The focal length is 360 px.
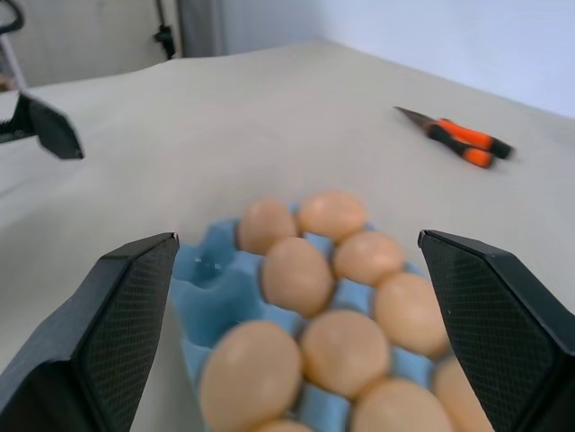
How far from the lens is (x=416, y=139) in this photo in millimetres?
420

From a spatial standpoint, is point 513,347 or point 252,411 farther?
point 252,411

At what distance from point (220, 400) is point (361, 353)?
0.205 feet

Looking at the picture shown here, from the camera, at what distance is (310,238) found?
23.1 cm

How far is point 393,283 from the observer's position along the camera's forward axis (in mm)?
196

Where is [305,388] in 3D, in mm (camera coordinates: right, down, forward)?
(9, 72, 148)

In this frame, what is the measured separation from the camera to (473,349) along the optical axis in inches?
2.99

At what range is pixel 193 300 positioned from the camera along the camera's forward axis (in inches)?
7.52

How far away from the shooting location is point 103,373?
0.061 metres

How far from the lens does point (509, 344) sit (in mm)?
65

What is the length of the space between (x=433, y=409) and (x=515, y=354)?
9.4 centimetres

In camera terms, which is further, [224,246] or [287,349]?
[224,246]

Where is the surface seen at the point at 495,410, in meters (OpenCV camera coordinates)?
(0.042, 0.038, 0.069)

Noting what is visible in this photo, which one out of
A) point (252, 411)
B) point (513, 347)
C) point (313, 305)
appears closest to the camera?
point (513, 347)

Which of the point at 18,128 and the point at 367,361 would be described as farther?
the point at 18,128

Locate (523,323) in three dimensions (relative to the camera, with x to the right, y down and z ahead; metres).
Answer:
(0.042, 0.019, 0.061)

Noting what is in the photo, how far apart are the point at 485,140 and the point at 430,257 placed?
34.7cm

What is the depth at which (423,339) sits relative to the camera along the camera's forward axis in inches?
6.86

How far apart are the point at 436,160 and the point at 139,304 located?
369mm

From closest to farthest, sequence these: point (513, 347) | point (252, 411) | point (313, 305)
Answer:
1. point (513, 347)
2. point (252, 411)
3. point (313, 305)

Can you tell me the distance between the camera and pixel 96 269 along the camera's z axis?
0.073 m
